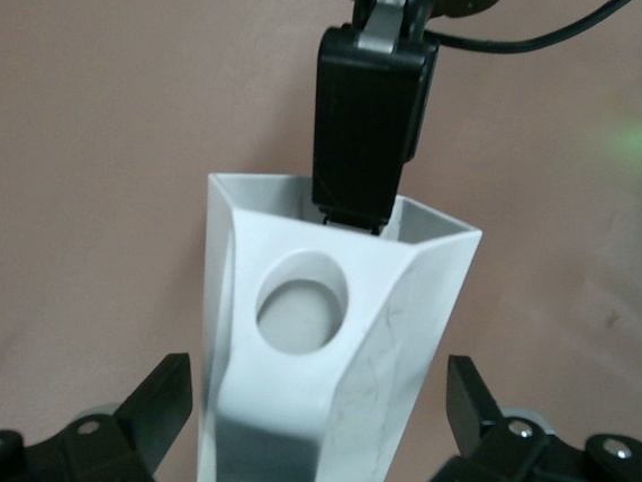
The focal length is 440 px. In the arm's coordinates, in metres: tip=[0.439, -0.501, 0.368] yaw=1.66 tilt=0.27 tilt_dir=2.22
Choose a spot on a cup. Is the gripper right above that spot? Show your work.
Cup: pixel (333, 359)
Going straight down, the gripper lands at: (319, 381)
Error right in the picture ≈ -0.001 m
Error up in the picture ≈ 0.017 m
Picture right, in the arm's axes = (cos(yaw), sin(yaw)) = (cos(1.66), sin(1.66)) = (-0.089, 0.996)
Picture up, in the arm's axes = (-sin(yaw), cos(yaw)) = (-0.996, -0.089)
Move = error right * picture right + error up * picture up = -0.001 * (-0.089, 0.996) + 0.017 * (-0.996, -0.089) = (-0.017, -0.003) m
Target = tip + move = (0.439, -0.501) + (-0.017, -0.003) = (0.422, -0.504) m
Length of the move = sqrt((-0.017)^2 + (-0.003)^2) = 0.017 m
Lined up (within 0.02 m)? 0.017 < 0.02, so yes
